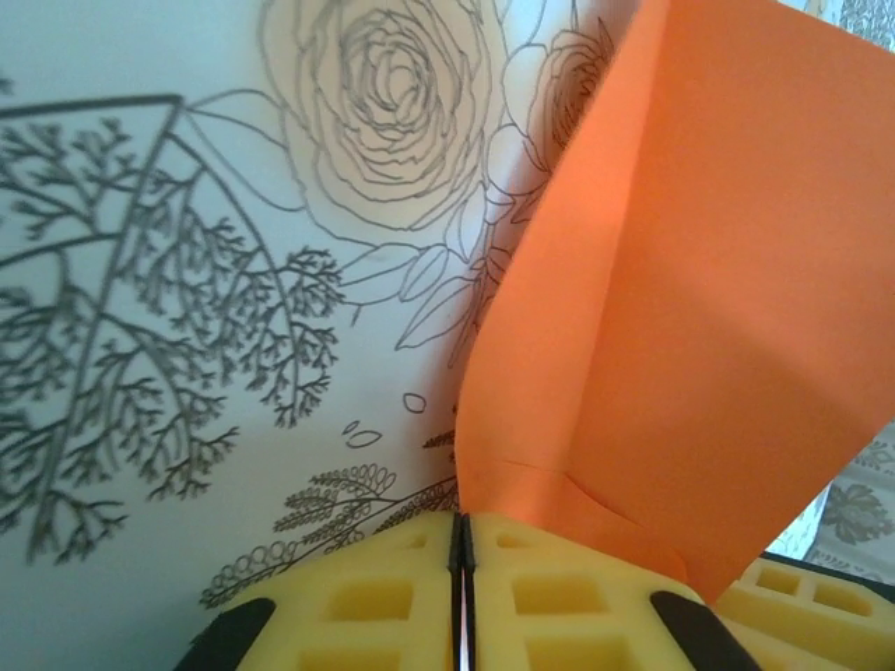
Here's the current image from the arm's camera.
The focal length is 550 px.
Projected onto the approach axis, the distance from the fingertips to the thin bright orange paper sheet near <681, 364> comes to 1.9 centimetres.
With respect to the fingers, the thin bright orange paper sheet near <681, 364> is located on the right.
